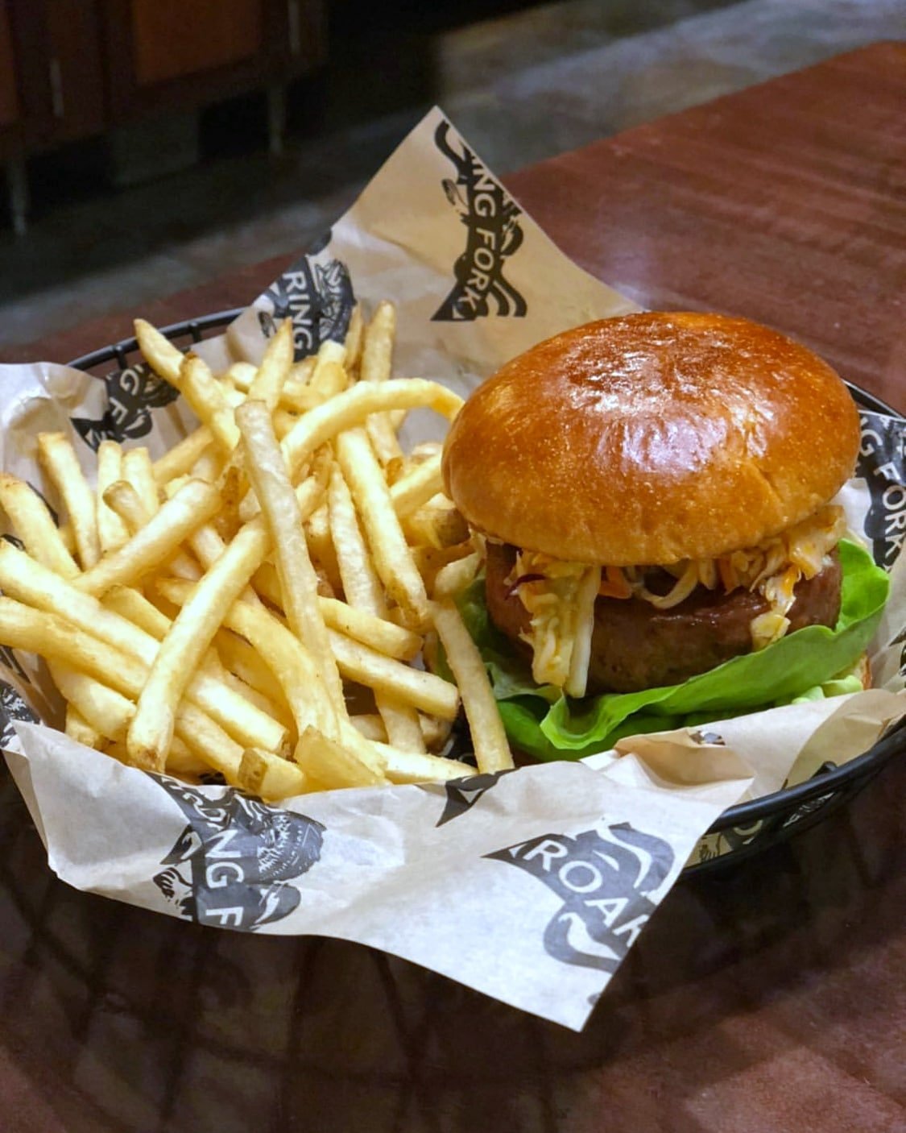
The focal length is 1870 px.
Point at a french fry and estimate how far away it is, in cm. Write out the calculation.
Pixel: (289, 541)
Endpoints: (248, 401), (339, 714)
Size in the image = √((339 - 248)² + (714 - 401)²) = 326 px
Physical size ≈ 9.4 cm
Depth = focal length · physical size / size in the image = 1870 · 9.4 / 326 = 53.9 cm
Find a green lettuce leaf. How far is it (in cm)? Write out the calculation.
Pixel: (696, 695)
Endpoints: (502, 709), (872, 635)
Size in the image = √((872 - 502)² + (709 - 635)²) = 377 px
Physical size ≈ 10.7 cm
Depth = focal length · physical size / size in the image = 1870 · 10.7 / 377 = 53.1 cm
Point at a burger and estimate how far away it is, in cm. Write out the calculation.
Pixel: (660, 500)
Endpoints: (457, 503), (841, 507)
Size in the image = √((841 - 457)² + (507 - 503)²) = 384 px
Physical size ≈ 10.7 cm
Depth = focal length · physical size / size in the image = 1870 · 10.7 / 384 = 52.1 cm
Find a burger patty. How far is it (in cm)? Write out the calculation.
Pixel: (657, 631)
Endpoints: (498, 624), (833, 624)
Size in the image = 833 - 498 = 335 px
Physical size ≈ 9.4 cm
Depth = focal length · physical size / size in the image = 1870 · 9.4 / 335 = 52.5 cm
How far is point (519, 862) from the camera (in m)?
0.436
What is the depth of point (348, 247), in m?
0.701
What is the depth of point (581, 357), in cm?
54.4
